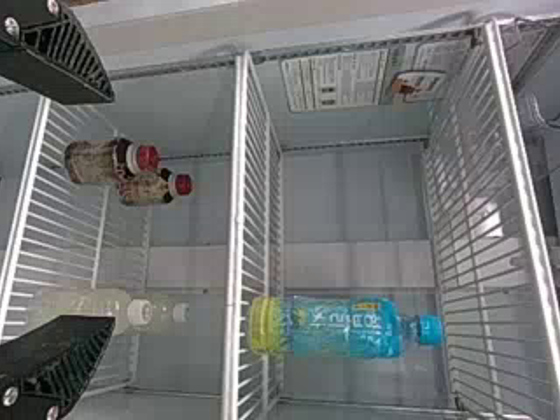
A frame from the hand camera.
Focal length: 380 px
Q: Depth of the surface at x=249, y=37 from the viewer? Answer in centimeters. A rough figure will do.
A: 47 cm
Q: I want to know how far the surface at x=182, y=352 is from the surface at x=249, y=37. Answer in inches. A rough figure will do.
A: 22 in
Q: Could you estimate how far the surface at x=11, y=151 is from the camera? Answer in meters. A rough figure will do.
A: 0.77 m
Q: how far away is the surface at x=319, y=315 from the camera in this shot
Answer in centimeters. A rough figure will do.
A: 42 cm
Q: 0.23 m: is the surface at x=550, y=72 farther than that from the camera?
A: yes
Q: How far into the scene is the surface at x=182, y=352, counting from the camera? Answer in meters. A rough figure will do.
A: 0.71 m
